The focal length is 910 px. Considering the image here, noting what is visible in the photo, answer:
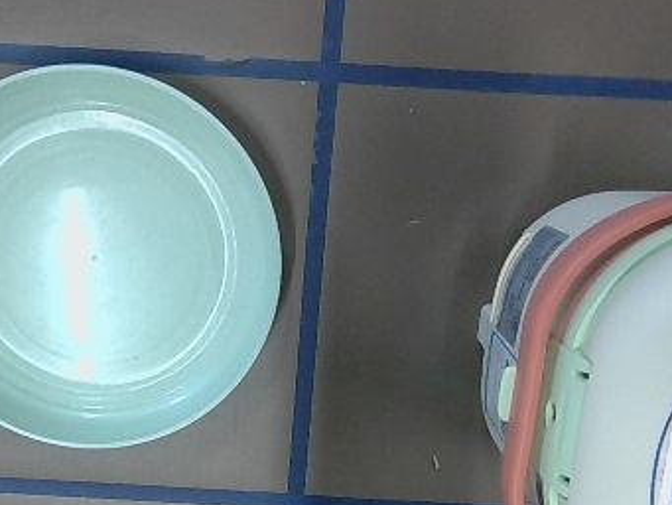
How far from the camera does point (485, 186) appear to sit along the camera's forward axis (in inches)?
19.51

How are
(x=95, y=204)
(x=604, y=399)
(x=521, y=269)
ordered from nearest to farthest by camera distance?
1. (x=604, y=399)
2. (x=521, y=269)
3. (x=95, y=204)

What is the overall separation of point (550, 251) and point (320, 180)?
5.33 inches

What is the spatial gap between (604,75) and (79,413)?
331 millimetres

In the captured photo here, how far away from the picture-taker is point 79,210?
18.83 inches

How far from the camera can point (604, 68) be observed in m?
0.495

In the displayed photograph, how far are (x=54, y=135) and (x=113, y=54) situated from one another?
0.052 meters

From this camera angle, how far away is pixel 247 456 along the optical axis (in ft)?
1.648

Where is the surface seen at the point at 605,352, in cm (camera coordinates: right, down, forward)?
(9.3, 3.5, 32.7)

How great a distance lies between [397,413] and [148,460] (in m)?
0.141

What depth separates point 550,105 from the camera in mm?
494

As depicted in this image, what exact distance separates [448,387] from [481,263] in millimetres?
70

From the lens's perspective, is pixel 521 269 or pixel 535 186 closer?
pixel 521 269

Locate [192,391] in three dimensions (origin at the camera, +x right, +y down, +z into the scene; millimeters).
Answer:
(-79, 76, 491)

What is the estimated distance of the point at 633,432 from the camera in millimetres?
321

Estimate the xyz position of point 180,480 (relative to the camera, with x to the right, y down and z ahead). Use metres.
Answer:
(-0.087, 0.128, 0.501)

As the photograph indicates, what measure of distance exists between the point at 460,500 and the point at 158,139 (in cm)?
25.9

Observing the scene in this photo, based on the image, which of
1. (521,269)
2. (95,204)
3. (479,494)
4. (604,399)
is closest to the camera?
(604,399)

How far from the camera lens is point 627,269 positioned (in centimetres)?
33.5

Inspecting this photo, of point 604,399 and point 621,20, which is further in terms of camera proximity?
point 621,20

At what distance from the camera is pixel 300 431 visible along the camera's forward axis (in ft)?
1.649

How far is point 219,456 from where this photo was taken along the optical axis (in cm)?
50.1

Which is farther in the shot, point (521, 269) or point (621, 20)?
point (621, 20)
